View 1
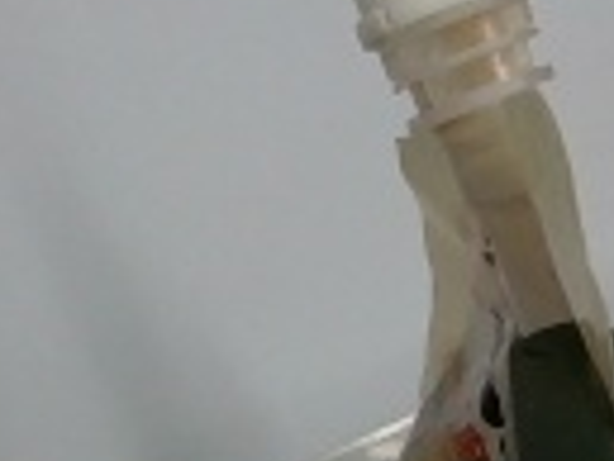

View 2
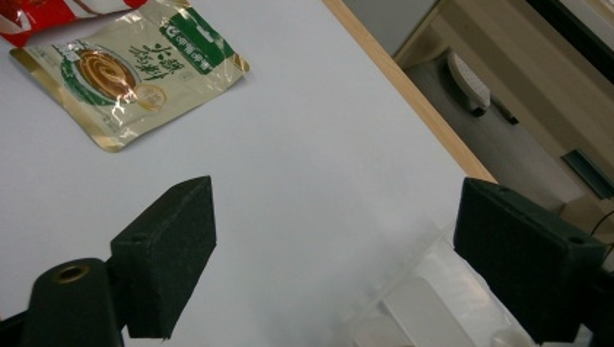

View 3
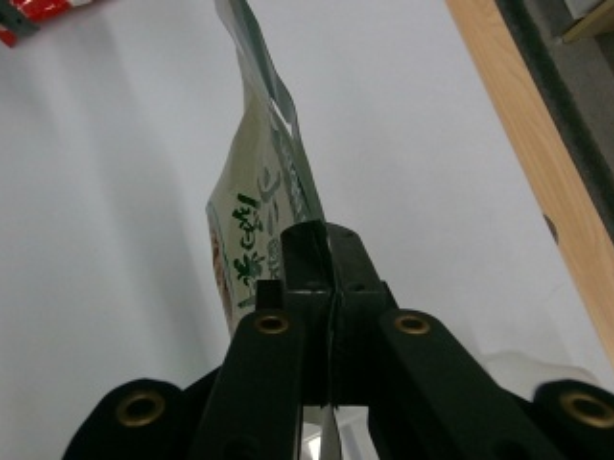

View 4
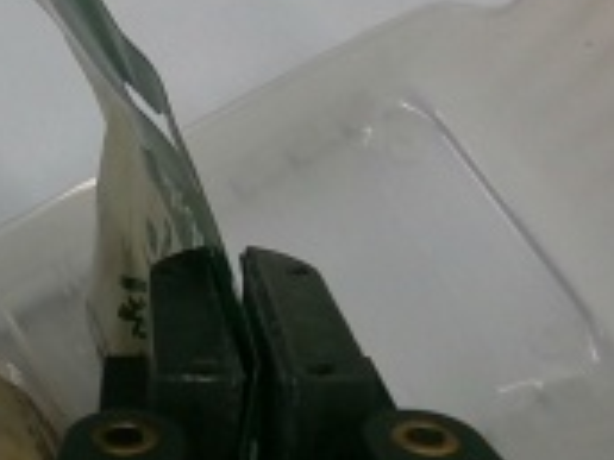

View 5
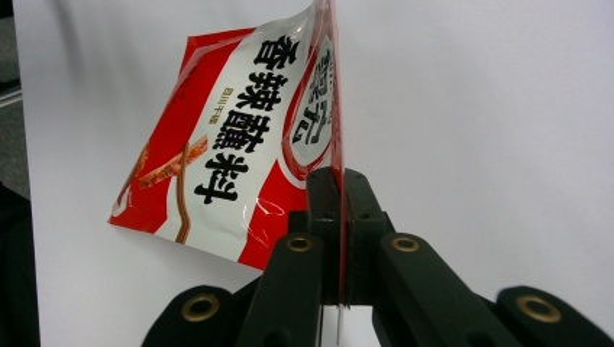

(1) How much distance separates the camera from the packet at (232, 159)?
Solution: About 167 millimeters
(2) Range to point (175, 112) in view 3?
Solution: About 343 millimeters
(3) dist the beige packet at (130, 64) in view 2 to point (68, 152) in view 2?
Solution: About 101 millimeters
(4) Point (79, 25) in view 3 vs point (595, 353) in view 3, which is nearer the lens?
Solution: Point (79, 25) in view 3
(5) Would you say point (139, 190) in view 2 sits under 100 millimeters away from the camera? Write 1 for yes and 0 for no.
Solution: 0
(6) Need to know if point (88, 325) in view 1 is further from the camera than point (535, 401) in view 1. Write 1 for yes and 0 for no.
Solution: 1
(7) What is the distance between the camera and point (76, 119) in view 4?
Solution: About 281 millimeters
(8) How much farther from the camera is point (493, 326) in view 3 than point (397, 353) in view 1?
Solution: 55 millimeters
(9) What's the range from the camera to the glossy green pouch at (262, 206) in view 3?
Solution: About 145 millimeters
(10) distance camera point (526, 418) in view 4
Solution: About 282 millimeters
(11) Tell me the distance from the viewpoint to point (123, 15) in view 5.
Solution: About 284 millimeters
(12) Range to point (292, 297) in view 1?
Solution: About 328 millimeters
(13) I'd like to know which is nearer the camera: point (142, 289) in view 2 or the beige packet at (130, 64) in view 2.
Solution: Point (142, 289) in view 2
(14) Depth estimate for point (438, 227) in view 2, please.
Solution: About 385 millimeters
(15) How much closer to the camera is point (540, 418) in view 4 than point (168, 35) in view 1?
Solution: 87 millimeters
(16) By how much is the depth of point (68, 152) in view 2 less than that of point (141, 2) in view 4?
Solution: 51 millimeters
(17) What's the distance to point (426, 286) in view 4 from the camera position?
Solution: About 291 millimeters
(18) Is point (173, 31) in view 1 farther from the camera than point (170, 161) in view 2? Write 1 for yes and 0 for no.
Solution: 1
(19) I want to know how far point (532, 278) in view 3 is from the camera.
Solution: About 397 millimeters
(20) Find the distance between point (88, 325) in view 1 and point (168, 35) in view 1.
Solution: About 106 millimeters
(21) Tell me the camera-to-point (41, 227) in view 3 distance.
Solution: About 295 millimeters
